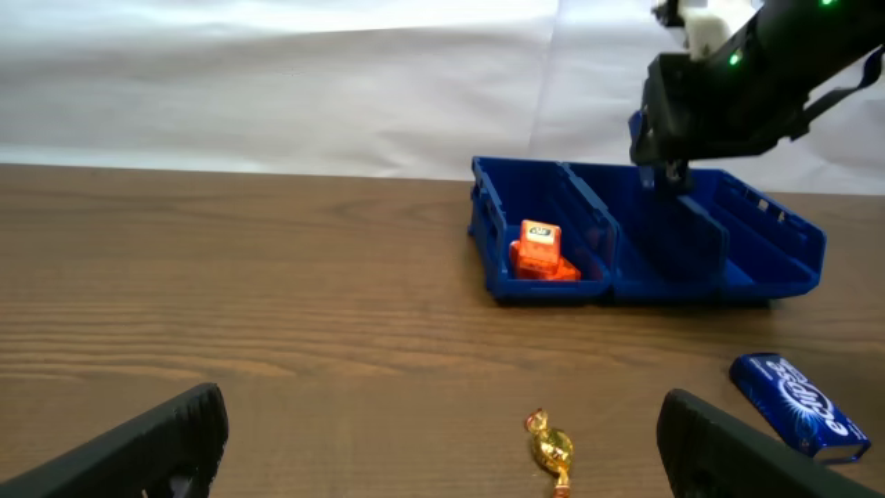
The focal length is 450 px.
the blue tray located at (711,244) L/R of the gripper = Right
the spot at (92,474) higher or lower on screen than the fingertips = Lower
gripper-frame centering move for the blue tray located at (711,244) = 0.227 meters right; 0.096 meters down
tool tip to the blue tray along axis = 0.298 meters
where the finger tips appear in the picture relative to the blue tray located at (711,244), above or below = Below
